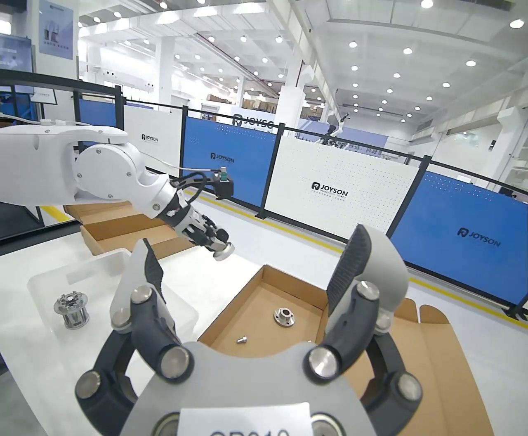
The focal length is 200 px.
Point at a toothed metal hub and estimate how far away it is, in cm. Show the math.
Pixel: (73, 314)
Opposite edges: (70, 293), (72, 329)
Span in pixels = sqrt((72 - 70)^2 + (329 - 293)^2) = 36 px
Actual span ≈ 7.0 cm
Distance = focal length * actual span / span in pixels = 200 * 7.0 / 36 = 38.9 cm
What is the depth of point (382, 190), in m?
1.29
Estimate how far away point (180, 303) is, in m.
0.38
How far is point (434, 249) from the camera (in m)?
1.28
